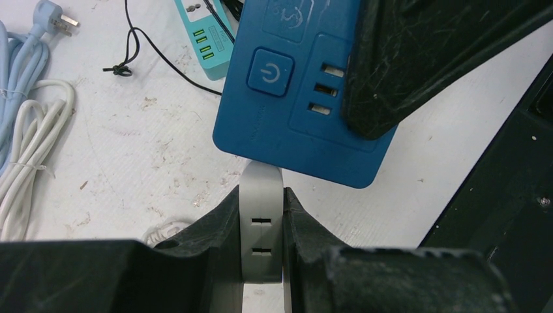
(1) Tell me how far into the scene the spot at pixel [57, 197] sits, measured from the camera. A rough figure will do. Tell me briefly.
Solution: Maybe 0.33 meters.
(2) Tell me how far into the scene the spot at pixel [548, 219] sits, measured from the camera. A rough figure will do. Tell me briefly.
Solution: Maybe 0.30 meters.
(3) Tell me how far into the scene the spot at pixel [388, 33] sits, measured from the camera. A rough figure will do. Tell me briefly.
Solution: Maybe 0.08 meters.
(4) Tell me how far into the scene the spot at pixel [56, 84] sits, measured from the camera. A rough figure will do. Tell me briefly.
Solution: Maybe 0.34 meters.
